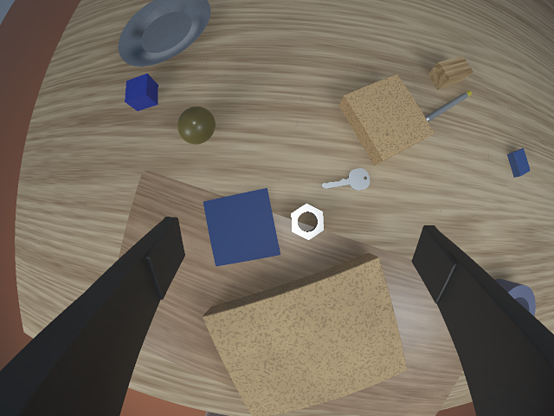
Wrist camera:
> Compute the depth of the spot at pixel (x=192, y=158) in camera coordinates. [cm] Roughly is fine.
29 cm.
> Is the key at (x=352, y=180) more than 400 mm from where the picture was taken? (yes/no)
no
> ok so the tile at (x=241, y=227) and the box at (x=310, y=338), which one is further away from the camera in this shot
That would be the tile.
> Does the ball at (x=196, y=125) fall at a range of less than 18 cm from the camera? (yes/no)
no
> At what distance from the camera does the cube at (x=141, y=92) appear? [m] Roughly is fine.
Its depth is about 0.26 m.
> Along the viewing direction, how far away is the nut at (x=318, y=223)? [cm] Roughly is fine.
It's about 26 cm away.
